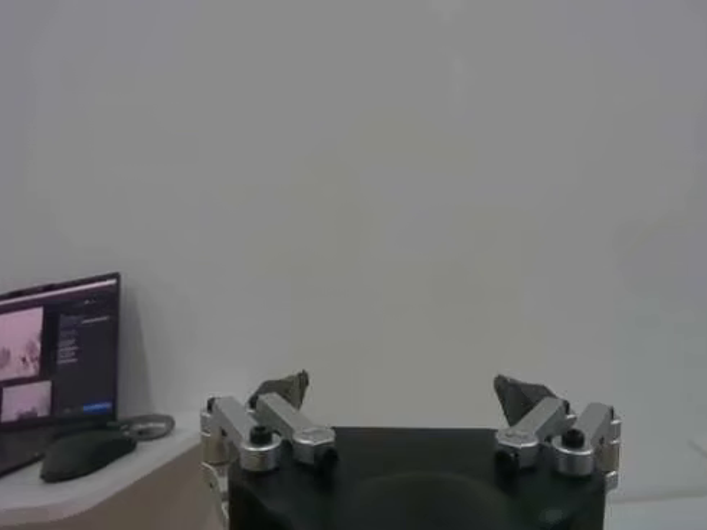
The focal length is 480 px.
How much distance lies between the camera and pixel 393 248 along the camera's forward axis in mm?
722

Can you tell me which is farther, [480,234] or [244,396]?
[244,396]

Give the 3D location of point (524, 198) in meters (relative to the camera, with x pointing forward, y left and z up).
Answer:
(0.676, -0.250, 0.098)

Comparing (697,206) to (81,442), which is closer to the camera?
(81,442)

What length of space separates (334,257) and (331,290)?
52mm

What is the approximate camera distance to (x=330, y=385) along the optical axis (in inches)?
29.24

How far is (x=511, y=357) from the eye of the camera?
0.679 m

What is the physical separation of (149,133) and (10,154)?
282mm

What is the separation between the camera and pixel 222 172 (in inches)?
31.16

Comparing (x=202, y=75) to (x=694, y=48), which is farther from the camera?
(x=202, y=75)

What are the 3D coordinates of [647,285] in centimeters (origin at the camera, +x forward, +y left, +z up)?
(63.3, -41.1, -2.9)

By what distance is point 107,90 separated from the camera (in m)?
0.846

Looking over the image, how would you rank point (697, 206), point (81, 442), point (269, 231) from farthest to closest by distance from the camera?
point (269, 231) > point (697, 206) > point (81, 442)

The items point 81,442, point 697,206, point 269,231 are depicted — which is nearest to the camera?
point 81,442

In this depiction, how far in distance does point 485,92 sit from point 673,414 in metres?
0.528

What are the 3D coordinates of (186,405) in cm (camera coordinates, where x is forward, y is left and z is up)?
(79.5, 27.3, -23.0)

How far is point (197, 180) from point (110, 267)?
0.218 metres

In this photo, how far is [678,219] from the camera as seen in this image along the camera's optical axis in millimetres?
623

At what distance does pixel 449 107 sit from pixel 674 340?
46.2cm

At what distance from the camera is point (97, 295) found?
31.86 inches

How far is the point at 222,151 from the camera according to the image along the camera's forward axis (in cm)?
79.2

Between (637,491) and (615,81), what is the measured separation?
1.896 ft

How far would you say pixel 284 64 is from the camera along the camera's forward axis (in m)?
0.767
